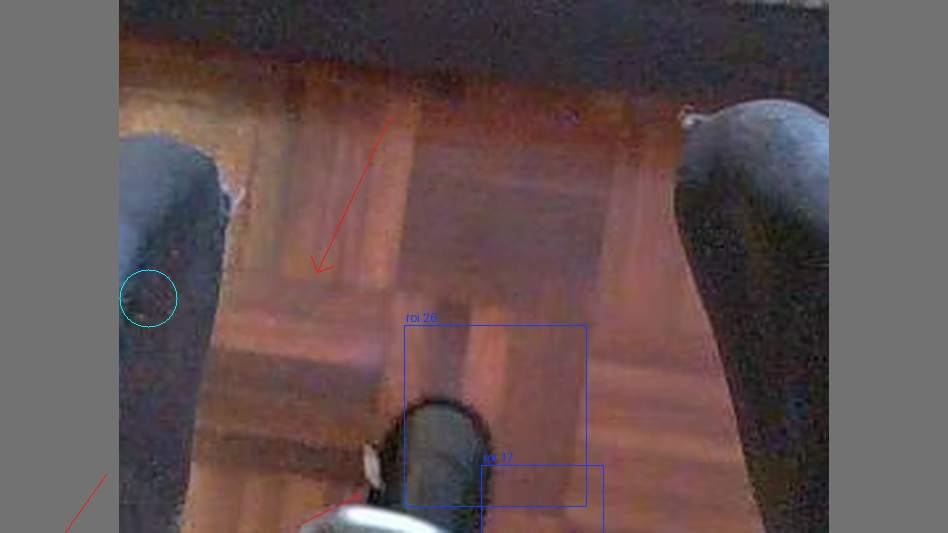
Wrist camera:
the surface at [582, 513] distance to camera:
70.0 centimetres
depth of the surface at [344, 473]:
69.9 centimetres
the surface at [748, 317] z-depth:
9.0 centimetres
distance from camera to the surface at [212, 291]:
9.9 centimetres
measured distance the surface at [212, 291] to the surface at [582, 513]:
63.0 centimetres
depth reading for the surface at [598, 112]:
69.5 centimetres
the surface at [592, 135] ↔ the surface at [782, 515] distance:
62.1 centimetres
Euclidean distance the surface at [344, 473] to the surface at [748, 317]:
63.3 centimetres
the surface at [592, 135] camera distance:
69.5 centimetres
